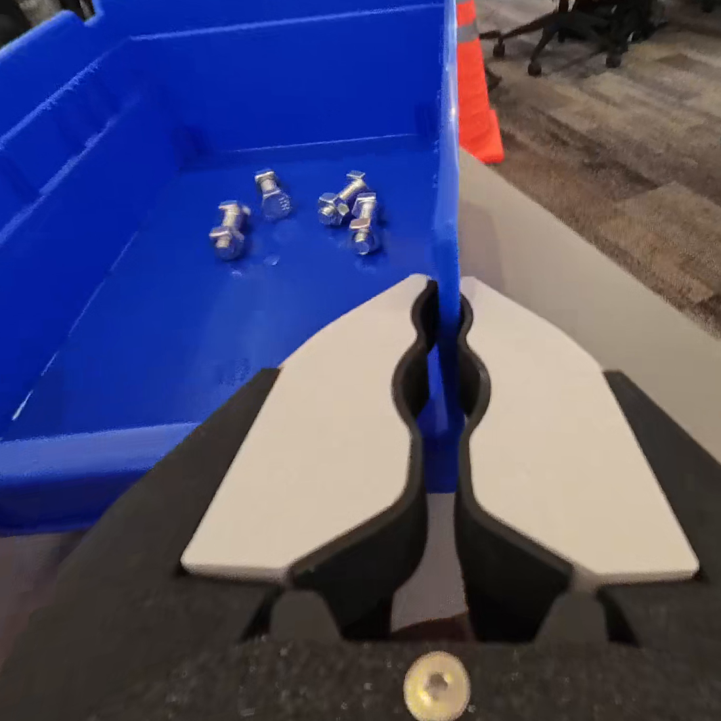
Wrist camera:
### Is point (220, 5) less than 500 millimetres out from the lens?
yes

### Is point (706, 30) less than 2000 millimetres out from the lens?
no

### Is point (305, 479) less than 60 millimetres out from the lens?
no

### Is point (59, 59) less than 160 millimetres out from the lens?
no

